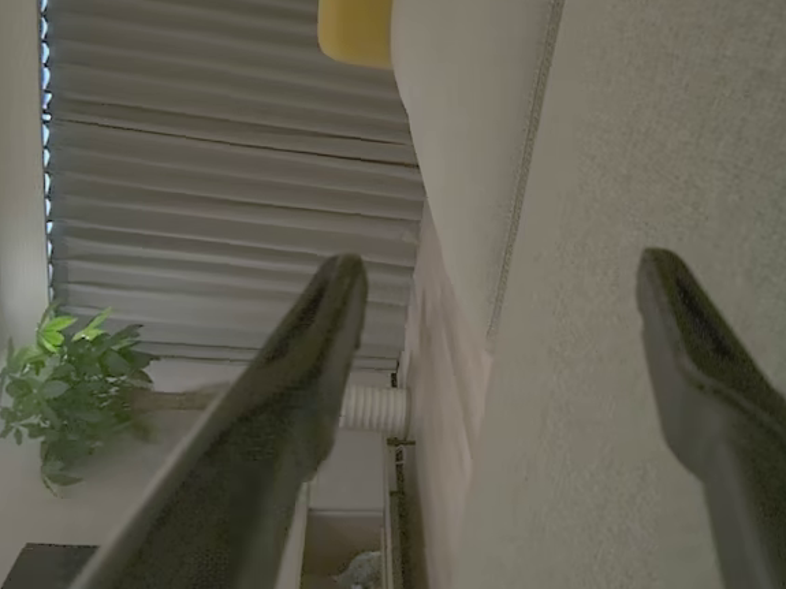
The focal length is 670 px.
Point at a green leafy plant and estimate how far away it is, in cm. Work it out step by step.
Location: (67, 386)
Edge pixels: (15, 440), (139, 330)
Size in pixels = √((139 - 15)² + (440 - 330)²) = 166 px
Physical size ≈ 76.0 cm
Depth = focal length × physical size / size in pixels = 670 × 76.0 / 166 = 306.7 cm
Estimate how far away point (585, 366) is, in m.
0.27
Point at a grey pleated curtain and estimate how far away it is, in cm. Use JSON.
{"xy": [205, 84], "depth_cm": 352.9}
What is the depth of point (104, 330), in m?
3.40
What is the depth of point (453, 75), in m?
0.84
